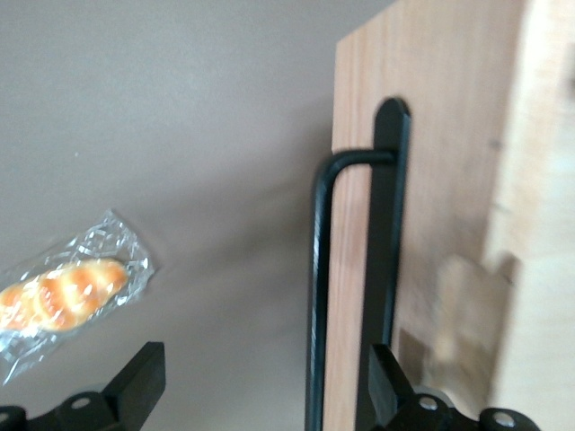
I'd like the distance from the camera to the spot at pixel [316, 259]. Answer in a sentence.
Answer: The spot at pixel [316, 259] sits about 13.5cm away.
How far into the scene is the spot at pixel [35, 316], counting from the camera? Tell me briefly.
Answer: Depth: 33.0cm.
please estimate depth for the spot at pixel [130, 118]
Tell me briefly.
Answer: 33.4cm.
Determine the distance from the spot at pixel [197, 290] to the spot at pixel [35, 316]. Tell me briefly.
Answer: About 15.2cm apart.
